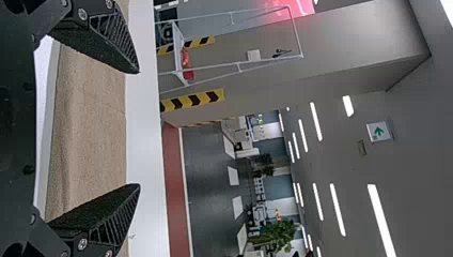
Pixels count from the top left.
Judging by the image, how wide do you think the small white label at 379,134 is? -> My estimate is 23.0 cm.
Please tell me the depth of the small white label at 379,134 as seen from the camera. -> Close to 282.6 cm.
